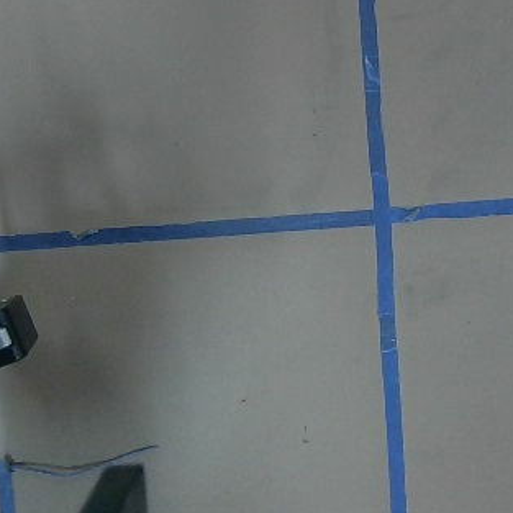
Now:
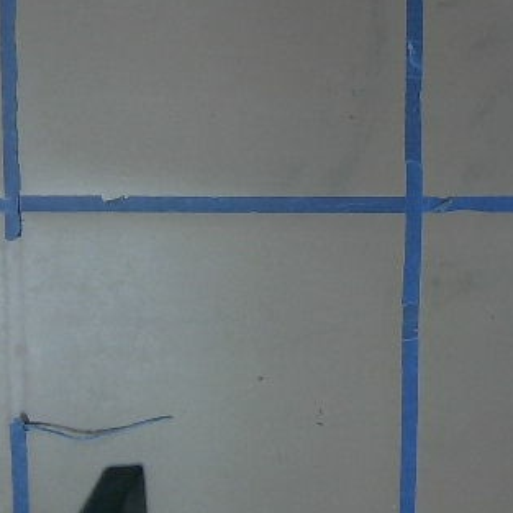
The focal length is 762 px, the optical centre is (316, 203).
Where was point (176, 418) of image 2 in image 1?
[161, 448]
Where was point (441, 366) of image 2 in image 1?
[422, 374]
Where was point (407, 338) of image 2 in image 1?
[386, 349]
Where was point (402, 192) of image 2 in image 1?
[369, 205]
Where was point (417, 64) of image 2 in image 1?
[375, 78]
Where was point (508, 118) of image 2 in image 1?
[469, 125]
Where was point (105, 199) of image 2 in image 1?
[75, 234]
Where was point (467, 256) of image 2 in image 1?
[439, 263]
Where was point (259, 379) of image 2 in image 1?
[242, 402]
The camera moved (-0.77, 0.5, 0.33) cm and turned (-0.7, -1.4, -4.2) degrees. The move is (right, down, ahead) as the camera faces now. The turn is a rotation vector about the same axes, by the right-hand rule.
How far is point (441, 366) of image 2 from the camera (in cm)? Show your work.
Same point in image 1: (422, 374)
Lens distortion: small
Without the rotation = (422, 374) rotated by (0.7, 1.4, 4.2) degrees = (428, 373)
Shift in x = 428 - 441 = -13 px
Pixels from centre = 428 - 316 = 112 px
Depth = (focal length * move right - pixels from centre * move ahead) / shift = (762 * (-0.77) - 112 * 0.33) / (-13) = (-586.74 - 36.96) / (-13) = -623.7 / (-13) = 48.0 cm
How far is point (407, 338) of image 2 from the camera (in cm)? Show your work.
Same point in image 1: (386, 349)
Lens distortion: small
Without the rotation = (386, 349) rotated by (0.7, 1.4, 4.2) degrees = (394, 345)
Shift in x = 394 - 407 = -13 px
Pixels from centre = 394 - 316 = 78 px
Depth = (focal length * move right - pixels from centre * move ahead) / shift = (762 * (-0.77) - 78 * 0.33) / (-13) = (-586.74 - 25.74) / (-13) = -612.48 / (-13) = 47.1 cm
